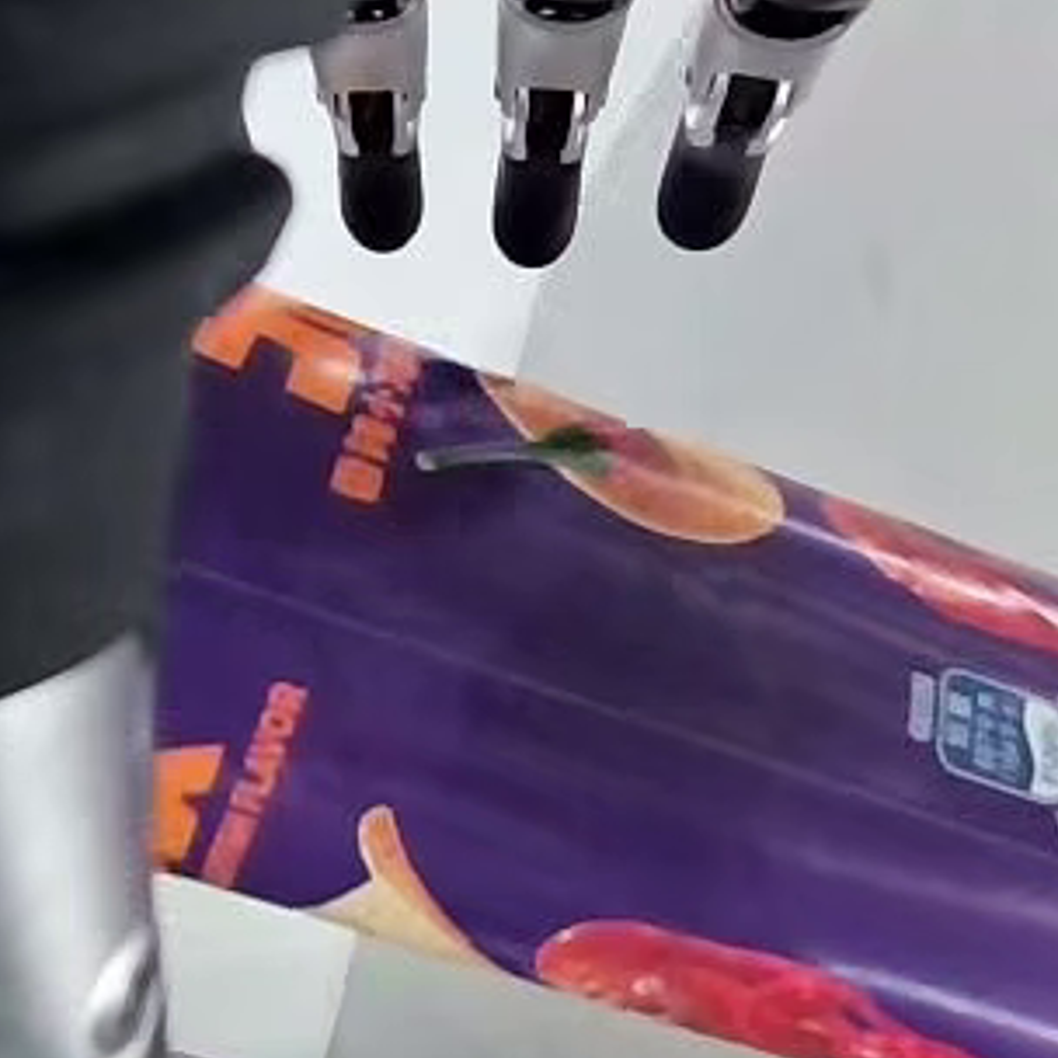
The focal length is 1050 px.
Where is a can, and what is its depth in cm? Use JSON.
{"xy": [569, 701], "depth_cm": 9.8}
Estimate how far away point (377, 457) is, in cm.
10.3
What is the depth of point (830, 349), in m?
0.30
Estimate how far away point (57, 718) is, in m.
0.06
